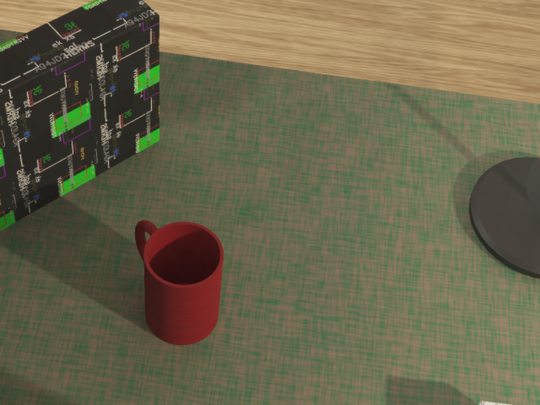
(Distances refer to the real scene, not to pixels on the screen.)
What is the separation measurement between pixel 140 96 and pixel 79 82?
0.306ft

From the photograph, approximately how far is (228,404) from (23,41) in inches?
14.84

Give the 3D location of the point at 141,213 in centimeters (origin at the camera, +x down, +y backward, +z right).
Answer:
(1.1, -106.6, -13.1)

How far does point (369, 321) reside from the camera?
101.2 centimetres

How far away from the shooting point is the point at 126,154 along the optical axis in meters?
1.10

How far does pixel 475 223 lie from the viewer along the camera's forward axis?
1078mm

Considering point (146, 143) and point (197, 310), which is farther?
point (146, 143)

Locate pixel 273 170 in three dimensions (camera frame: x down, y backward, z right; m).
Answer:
(-0.034, -1.114, 0.004)

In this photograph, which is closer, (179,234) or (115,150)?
(179,234)

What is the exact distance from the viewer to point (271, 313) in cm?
100.8

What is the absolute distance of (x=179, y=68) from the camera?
46.88 inches

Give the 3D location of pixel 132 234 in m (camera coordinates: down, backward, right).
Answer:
(0.033, -1.049, -0.138)

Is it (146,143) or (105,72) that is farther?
(146,143)

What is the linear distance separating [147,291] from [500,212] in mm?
385

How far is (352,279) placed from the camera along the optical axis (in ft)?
3.41

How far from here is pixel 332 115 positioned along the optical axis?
46.00 inches

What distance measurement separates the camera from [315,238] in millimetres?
1066

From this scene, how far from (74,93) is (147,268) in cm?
18.7

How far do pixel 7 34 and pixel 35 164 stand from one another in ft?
0.86

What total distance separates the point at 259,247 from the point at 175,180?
120 mm

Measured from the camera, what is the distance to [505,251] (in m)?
1.05
